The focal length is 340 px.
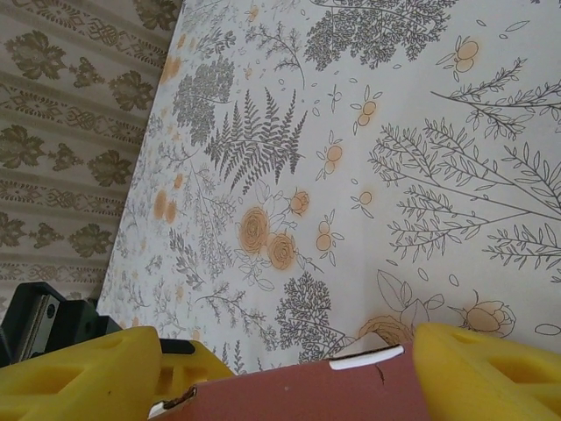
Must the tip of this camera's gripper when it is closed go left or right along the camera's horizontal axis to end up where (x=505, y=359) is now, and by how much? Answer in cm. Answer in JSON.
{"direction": "right", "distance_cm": 4.5}

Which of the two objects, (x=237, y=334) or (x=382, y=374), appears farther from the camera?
(x=237, y=334)

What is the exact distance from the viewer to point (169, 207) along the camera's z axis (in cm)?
43.1

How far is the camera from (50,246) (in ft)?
1.95

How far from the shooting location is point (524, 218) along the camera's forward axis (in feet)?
0.48

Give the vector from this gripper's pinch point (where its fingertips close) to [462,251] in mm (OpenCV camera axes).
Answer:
(85, -16, 70)

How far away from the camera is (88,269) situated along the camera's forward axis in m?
0.65

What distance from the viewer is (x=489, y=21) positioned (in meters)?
0.17

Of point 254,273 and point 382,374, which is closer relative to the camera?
point 382,374

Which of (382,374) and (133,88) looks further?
(133,88)

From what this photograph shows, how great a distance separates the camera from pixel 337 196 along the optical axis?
0.23 meters

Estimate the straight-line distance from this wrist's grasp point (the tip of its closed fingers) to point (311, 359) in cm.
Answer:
14.4

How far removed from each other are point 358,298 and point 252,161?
0.526 ft

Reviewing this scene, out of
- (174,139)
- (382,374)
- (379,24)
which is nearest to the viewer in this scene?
(382,374)

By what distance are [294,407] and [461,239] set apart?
4.64 inches

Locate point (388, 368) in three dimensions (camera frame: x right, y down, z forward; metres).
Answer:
(0.036, 0.054, 0.116)

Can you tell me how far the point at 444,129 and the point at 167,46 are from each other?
564 millimetres

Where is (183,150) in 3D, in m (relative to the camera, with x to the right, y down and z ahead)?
(-0.124, -0.074, 0.426)

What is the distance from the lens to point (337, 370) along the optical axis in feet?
0.34

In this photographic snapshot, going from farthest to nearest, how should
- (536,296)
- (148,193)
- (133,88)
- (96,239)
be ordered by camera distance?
(96,239) > (133,88) > (148,193) > (536,296)

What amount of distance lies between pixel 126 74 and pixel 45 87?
12.2 cm

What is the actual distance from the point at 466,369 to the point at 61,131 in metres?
0.64

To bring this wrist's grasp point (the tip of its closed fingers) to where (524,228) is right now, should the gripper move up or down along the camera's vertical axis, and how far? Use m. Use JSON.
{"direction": "up", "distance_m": 0.028}

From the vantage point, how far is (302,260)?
0.24 meters

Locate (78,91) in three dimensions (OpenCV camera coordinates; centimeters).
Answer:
(-32.9, -19.0, 54.4)

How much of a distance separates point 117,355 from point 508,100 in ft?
0.61

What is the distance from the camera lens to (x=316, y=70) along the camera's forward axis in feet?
0.86
